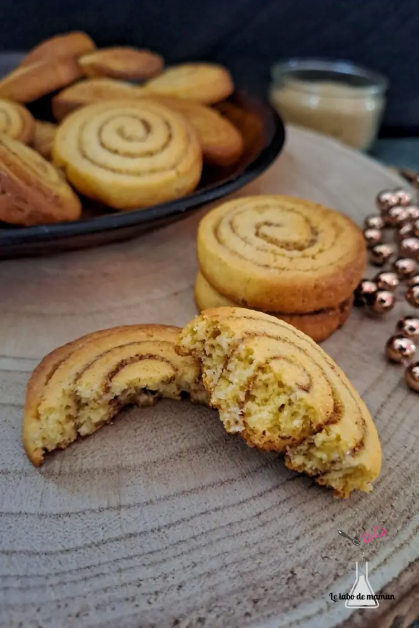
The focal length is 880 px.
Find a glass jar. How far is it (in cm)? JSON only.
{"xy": [329, 98], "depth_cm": 49.8}
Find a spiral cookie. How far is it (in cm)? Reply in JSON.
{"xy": [284, 396], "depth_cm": 26.4}
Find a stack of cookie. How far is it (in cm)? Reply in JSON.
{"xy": [280, 261], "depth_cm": 31.2}
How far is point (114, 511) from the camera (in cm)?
25.9
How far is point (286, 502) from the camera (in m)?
0.264
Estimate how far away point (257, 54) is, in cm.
54.1
